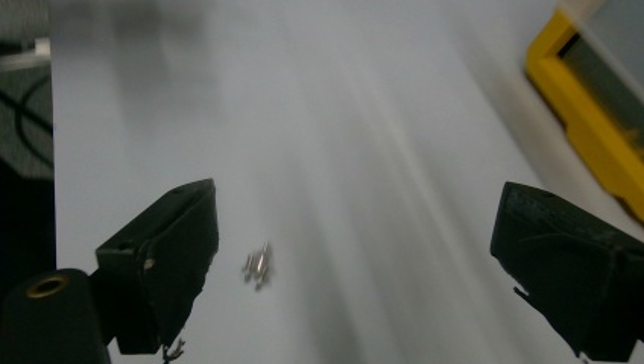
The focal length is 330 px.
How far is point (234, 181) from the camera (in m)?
0.230
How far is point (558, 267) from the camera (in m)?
0.071
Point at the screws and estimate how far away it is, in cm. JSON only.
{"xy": [258, 266], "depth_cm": 20.7}
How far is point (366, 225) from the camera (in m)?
0.222
